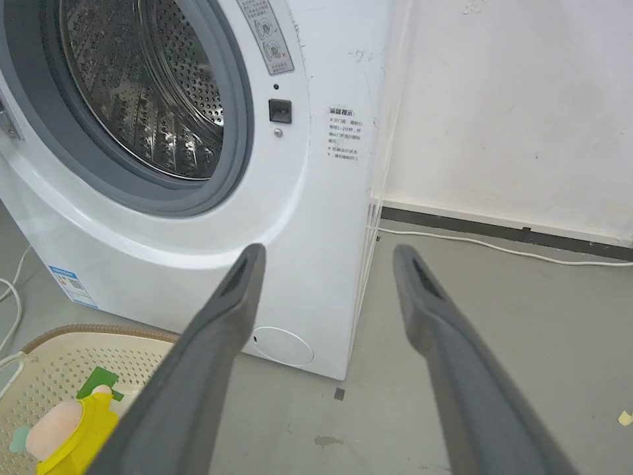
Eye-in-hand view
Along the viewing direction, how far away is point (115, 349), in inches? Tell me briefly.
The estimated depth of point (115, 349) from the camera is 20.7 in.

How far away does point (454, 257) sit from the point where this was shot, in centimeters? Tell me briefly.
Point (454, 257) sits 84.9 cm from the camera.

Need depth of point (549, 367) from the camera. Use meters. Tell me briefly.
The estimated depth of point (549, 367) from the camera is 0.618 m.

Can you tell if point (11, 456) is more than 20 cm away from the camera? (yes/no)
yes

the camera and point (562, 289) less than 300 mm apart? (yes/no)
no

